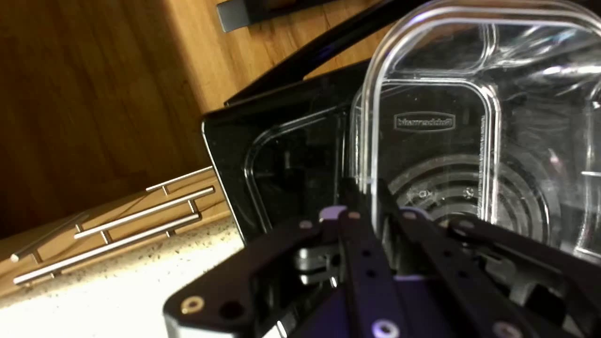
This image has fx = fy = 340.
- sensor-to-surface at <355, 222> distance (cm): 12.4
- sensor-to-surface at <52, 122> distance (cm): 104.7
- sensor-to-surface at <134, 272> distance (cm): 29.1
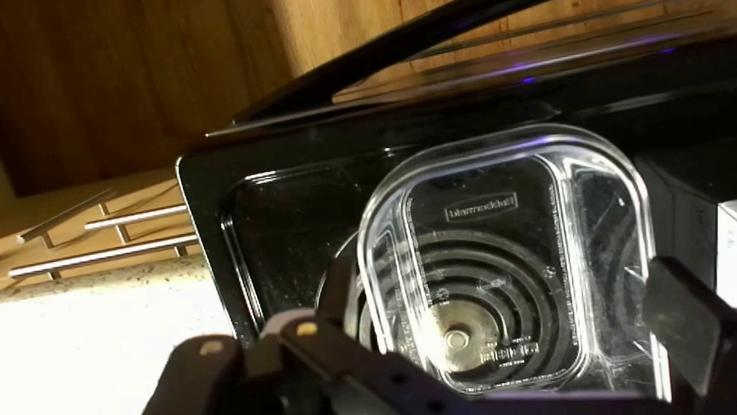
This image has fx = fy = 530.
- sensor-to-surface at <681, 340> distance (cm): 13.4
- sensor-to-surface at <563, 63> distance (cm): 30.9
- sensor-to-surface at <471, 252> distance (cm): 31.8
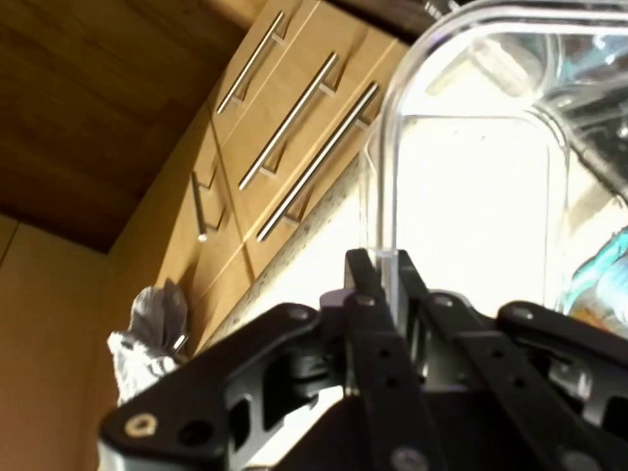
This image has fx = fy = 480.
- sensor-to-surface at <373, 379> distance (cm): 9.0
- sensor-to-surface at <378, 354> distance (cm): 9.8
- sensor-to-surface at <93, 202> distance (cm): 122.0
